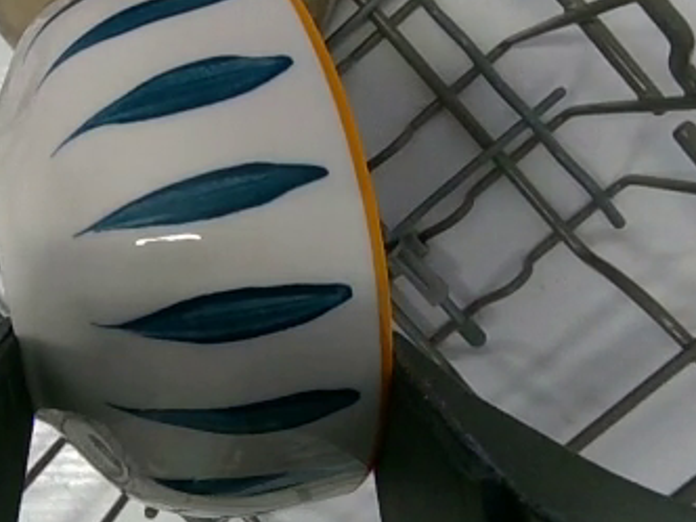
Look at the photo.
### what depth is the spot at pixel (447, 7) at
263 millimetres

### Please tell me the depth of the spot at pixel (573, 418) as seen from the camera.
287 millimetres

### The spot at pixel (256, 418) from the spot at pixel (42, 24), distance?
72 millimetres

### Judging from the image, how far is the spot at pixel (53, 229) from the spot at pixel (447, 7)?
184 millimetres

